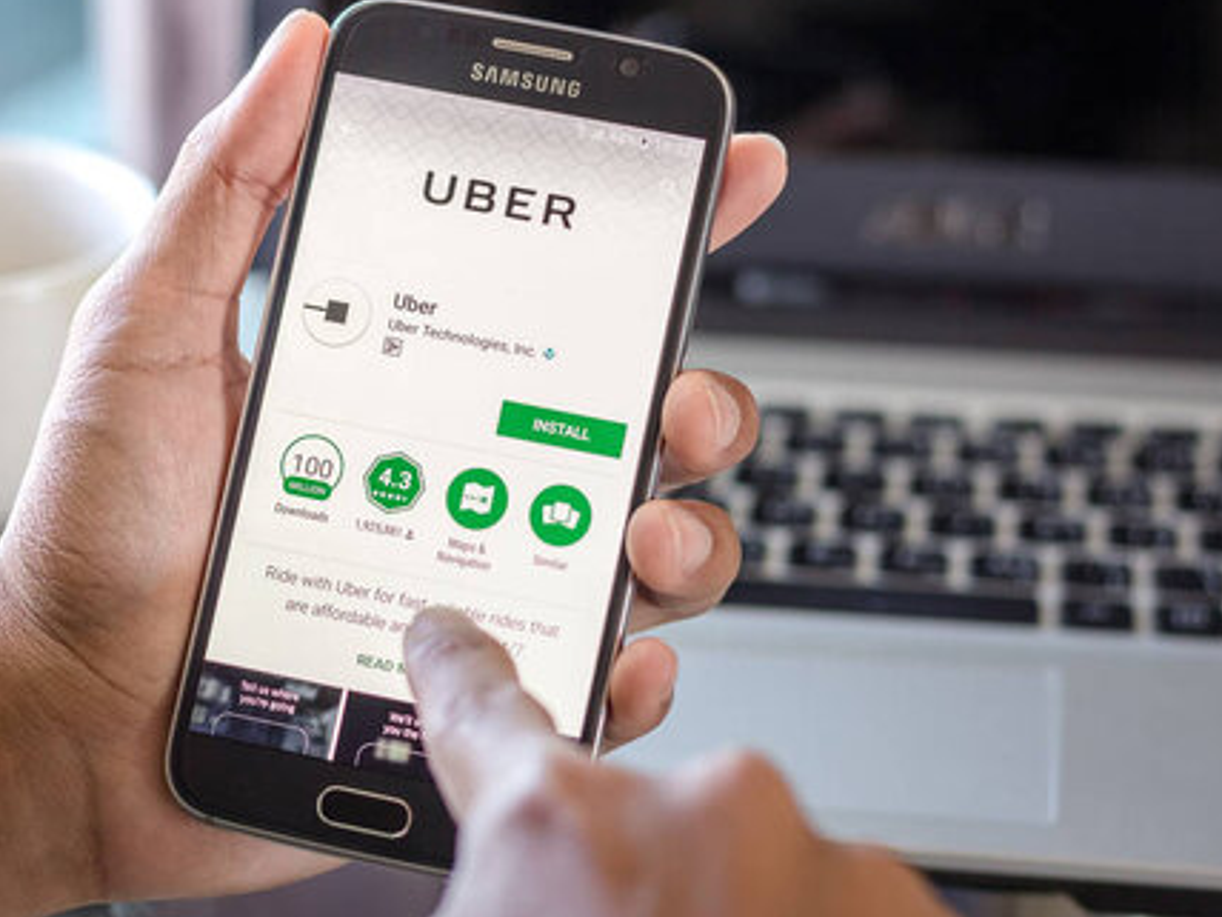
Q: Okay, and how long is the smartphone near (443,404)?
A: Estimated 158 millimeters.
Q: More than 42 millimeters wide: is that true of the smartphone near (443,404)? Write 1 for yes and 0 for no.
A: 1
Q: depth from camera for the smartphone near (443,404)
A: The camera is 510 millimeters from the smartphone near (443,404).
